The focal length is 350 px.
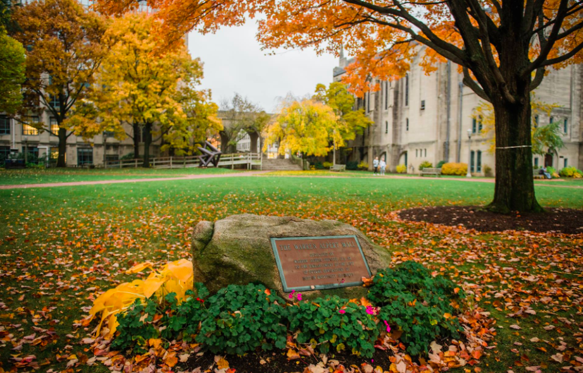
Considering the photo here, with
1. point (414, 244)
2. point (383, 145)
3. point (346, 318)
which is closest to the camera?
point (346, 318)

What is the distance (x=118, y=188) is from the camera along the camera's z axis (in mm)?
14680

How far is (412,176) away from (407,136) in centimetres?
1509

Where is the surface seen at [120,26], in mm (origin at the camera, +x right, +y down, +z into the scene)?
(-15502, -14498, 32125)

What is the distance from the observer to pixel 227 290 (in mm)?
3535

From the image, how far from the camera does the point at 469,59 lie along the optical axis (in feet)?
29.2

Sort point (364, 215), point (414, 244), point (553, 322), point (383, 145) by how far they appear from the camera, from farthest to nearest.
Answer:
1. point (383, 145)
2. point (364, 215)
3. point (414, 244)
4. point (553, 322)

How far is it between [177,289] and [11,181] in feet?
56.3

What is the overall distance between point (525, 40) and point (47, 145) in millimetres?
47402

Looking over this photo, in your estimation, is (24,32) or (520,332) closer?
(520,332)

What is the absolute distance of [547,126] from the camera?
32.3 m

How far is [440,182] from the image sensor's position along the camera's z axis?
2409 centimetres

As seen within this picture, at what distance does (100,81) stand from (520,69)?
114 ft

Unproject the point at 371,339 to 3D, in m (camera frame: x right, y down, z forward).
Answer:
(0.75, 1.42, 3.28)

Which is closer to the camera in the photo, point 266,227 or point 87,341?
point 87,341

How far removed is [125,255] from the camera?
20.4 ft

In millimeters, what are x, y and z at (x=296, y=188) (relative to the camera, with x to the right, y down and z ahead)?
(243, 76, 17000)

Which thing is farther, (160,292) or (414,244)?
(414,244)

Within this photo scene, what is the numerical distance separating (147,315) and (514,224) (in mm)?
8422

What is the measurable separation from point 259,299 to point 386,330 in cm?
130

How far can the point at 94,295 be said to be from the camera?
4.54m

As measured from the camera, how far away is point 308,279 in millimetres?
3930

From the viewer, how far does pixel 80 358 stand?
3.15m
